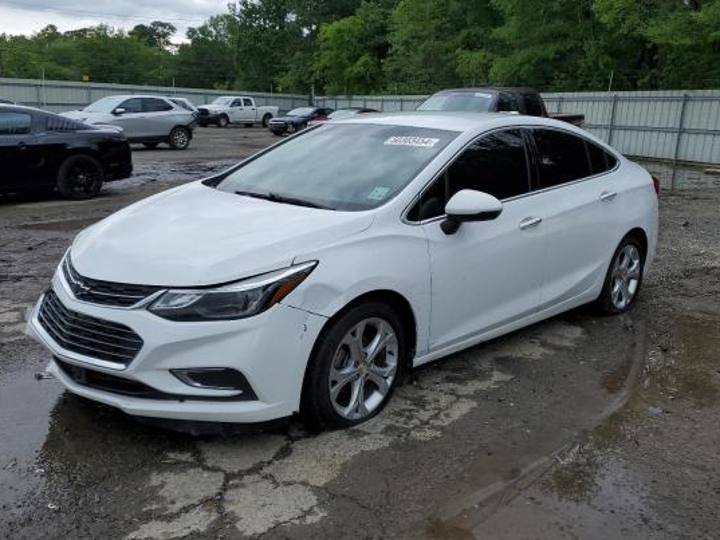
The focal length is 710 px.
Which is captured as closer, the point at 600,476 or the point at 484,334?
the point at 600,476

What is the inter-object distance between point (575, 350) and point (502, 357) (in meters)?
0.59

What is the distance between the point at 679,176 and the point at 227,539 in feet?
58.8

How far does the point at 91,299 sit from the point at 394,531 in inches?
69.4

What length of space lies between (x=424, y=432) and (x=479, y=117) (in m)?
2.22

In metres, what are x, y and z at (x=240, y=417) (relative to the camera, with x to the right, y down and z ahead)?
(-0.55, 0.68, 3.27)

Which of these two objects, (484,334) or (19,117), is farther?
(19,117)

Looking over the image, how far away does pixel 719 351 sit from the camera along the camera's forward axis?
5.16 m

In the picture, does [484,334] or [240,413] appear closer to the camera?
[240,413]

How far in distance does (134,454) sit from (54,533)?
65cm

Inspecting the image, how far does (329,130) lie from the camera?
5.00 metres

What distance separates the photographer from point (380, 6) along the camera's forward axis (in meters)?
53.2

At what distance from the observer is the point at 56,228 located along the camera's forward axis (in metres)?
9.09

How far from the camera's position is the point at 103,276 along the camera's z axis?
132 inches

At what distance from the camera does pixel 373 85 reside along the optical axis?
5492 cm

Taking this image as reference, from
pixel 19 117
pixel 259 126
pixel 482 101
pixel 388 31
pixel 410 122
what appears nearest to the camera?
pixel 410 122

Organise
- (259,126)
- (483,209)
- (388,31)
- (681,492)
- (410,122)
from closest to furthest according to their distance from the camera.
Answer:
(681,492), (483,209), (410,122), (259,126), (388,31)

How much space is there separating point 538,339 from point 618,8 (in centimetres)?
2590

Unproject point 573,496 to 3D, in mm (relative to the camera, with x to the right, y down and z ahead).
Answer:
(957, 1017, 3179)

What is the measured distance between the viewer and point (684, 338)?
17.8ft

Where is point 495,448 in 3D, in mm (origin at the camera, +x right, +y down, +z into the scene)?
(690, 909, 3606)

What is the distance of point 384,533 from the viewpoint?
2.85 meters

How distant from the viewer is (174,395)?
323 cm
